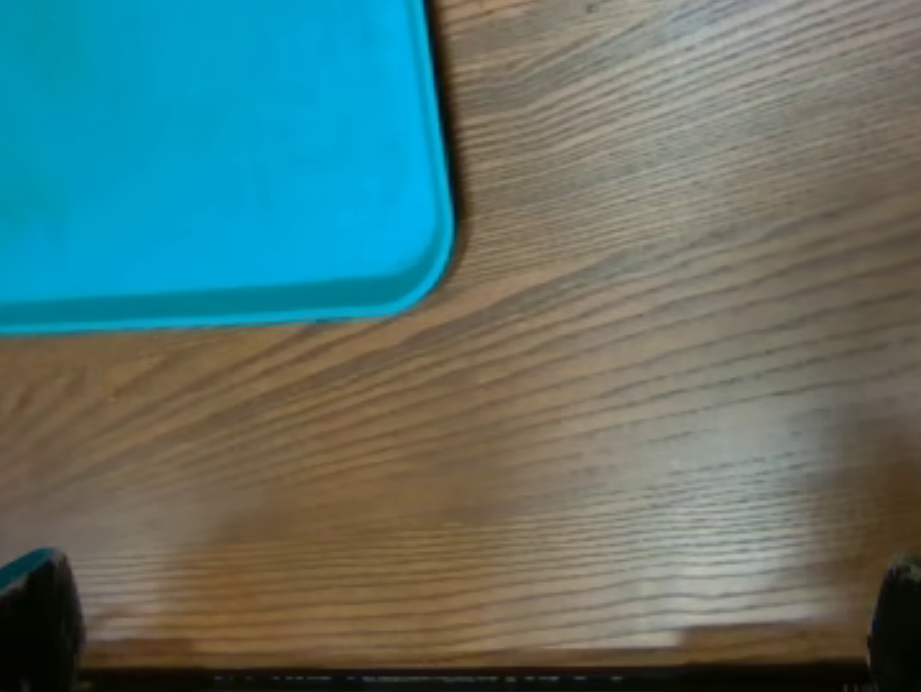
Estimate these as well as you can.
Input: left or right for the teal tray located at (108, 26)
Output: Left for the teal tray.
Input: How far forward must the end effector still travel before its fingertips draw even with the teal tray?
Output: 36.7 centimeters.
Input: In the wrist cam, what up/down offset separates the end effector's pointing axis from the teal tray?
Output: Approximately 2.0 centimeters up.
